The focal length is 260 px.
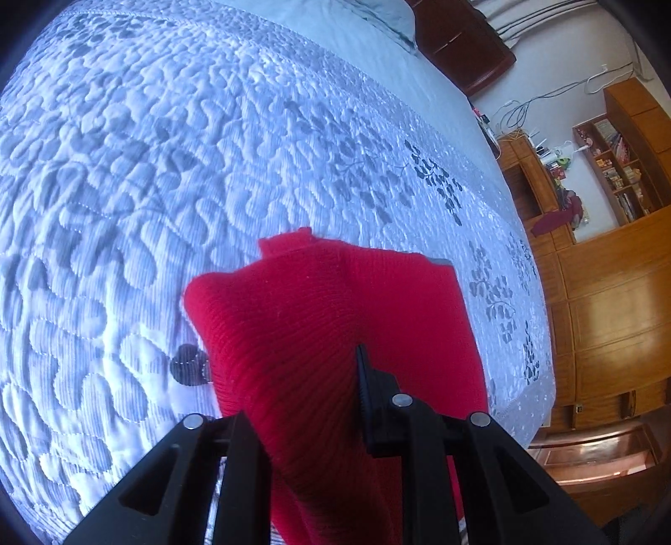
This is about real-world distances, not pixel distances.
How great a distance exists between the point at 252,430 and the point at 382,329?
0.129 meters

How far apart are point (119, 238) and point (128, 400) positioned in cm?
8.3

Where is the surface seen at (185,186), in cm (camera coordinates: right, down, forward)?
(-9.6, -6.4, 13.7)

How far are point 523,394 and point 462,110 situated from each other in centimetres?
123.2

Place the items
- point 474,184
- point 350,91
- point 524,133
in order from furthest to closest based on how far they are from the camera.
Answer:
point 524,133
point 474,184
point 350,91

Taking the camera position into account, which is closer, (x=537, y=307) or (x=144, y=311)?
(x=144, y=311)

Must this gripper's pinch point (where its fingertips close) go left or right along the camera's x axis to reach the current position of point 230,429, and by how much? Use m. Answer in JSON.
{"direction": "left", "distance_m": 0.033}

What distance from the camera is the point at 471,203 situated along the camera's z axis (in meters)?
0.504

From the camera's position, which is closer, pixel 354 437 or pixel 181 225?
pixel 354 437

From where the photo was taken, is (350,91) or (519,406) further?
(519,406)

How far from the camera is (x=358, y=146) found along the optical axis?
0.963 feet

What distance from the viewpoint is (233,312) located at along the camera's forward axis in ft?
0.309

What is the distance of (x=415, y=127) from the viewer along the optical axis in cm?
45.7

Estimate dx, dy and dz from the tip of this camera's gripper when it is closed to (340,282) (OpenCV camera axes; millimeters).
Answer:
(4, -37, 32)

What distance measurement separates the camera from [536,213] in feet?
5.471

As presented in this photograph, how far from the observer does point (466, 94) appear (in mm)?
1292

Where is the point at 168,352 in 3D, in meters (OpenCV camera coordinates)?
(-0.081, 0.033, 0.104)

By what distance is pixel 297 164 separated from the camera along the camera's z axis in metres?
0.211

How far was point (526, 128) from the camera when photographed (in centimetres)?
152.1

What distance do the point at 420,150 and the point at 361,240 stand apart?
32.8 cm

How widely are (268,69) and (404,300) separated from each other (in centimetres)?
30.5

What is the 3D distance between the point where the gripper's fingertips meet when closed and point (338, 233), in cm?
11.4

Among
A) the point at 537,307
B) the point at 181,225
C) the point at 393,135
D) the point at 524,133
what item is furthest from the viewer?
the point at 524,133

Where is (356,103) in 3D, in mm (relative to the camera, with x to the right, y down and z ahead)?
(34, -284, 329)

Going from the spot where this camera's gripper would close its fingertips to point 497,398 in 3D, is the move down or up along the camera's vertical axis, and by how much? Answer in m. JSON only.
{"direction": "down", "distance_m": 0.149}

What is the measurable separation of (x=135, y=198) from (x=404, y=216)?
0.951 feet

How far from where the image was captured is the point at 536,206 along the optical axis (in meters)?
1.657
